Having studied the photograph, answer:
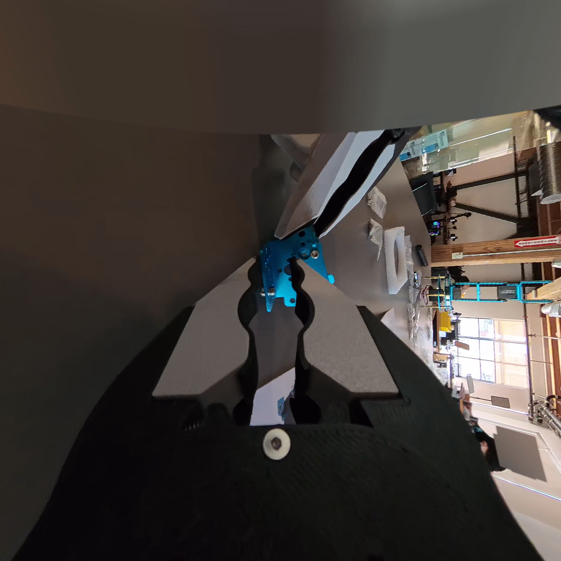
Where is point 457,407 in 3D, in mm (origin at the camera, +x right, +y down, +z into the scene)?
(46, 33, 61)

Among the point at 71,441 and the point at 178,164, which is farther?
the point at 178,164

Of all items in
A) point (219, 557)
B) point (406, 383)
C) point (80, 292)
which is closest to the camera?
point (219, 557)

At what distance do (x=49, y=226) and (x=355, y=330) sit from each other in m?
0.112

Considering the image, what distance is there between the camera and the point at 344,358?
0.241 feet

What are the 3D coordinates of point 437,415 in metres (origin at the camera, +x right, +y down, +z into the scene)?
(0.039, 0.034, 0.059)

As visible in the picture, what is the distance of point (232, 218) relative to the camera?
0.145 m

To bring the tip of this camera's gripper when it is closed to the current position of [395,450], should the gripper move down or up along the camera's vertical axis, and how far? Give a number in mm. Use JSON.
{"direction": "down", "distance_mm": 49}

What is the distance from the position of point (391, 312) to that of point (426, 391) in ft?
1.368

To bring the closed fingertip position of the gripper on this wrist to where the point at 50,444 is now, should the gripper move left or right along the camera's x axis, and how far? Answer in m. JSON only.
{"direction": "left", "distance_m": 0.076}

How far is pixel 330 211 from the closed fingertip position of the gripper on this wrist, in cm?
4.9

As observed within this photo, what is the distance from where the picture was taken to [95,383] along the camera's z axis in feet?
0.294

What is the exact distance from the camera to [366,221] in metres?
0.345

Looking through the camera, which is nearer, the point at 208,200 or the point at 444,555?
the point at 444,555

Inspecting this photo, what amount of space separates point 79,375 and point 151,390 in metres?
0.044

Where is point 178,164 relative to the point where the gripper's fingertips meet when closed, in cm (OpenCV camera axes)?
(-5.0, -4.5, -3.5)

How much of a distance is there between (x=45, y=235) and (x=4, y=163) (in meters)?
0.023

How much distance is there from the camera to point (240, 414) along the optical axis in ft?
0.473

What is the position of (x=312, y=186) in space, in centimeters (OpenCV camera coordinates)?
(1.7, -5.0, 12.5)

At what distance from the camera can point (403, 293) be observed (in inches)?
21.37

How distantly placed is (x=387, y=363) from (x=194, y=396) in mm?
57

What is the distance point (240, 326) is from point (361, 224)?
0.290m

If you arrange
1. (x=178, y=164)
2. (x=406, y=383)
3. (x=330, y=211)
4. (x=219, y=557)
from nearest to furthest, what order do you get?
(x=219, y=557)
(x=406, y=383)
(x=178, y=164)
(x=330, y=211)

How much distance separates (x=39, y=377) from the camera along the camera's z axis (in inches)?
3.07

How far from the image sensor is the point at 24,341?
0.248ft

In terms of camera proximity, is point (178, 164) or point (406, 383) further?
point (178, 164)

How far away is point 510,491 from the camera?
452.6 cm
